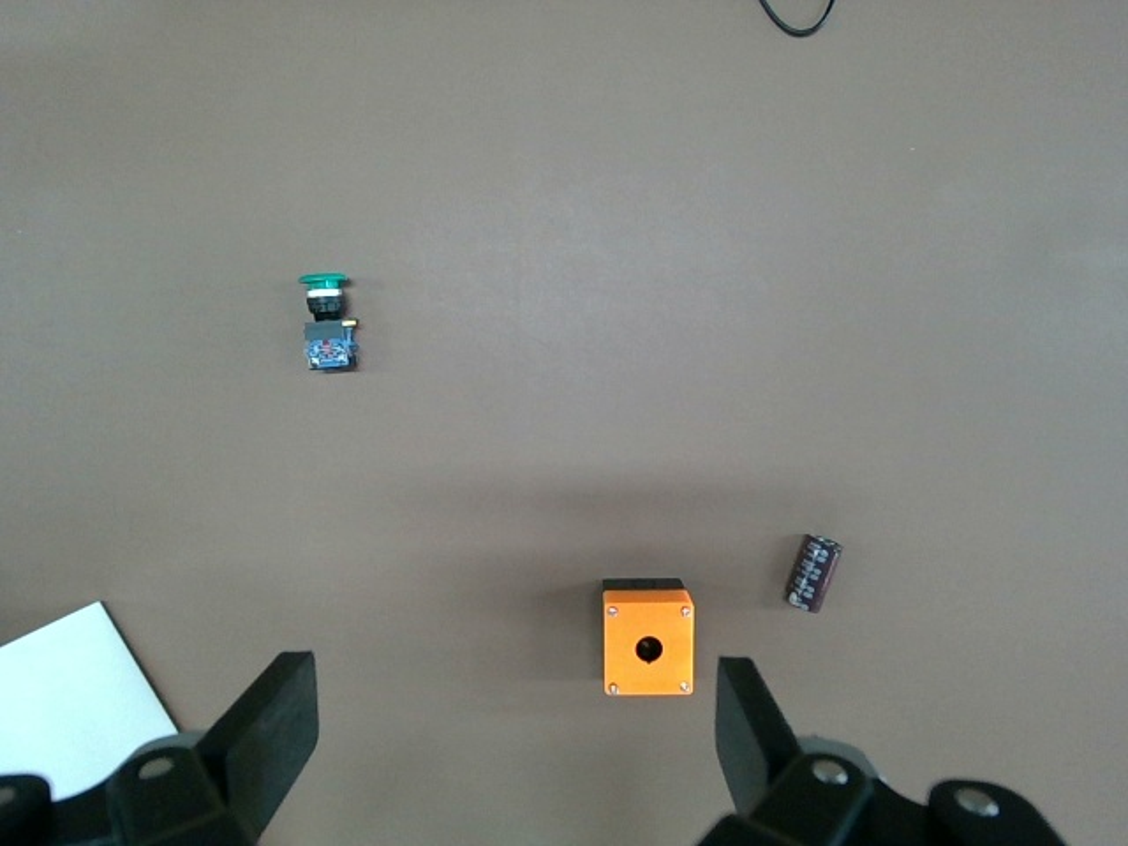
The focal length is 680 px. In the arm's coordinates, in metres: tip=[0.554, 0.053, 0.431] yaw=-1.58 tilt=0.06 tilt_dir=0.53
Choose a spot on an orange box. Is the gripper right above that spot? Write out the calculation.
Orange box: pixel (647, 640)
Where the gripper would land: (566, 460)
Gap right in the picture ≈ 0.066 m
Gap up in the picture ≈ -0.147 m
Picture right, in the arm's axes = (cos(yaw), sin(yaw)) = (cos(-1.58), sin(-1.58)) = (-0.009, -1.000)
Picture up, in the arm's axes = (-sin(yaw), cos(yaw)) = (1.000, -0.009)
Move = gap right × picture right + gap up × picture up = 0.066 × (-0.009, -1.000) + (-0.147) × (1.000, -0.009) = (-0.148, -0.065) m
Target = tip + move = (0.554, 0.053) + (-0.148, -0.065) = (0.406, -0.012) m
Length of the move = √((-0.148)² + (-0.065)²) = 0.162 m
Lined up (within 0.02 m)? 0.162 ≥ 0.02, so no
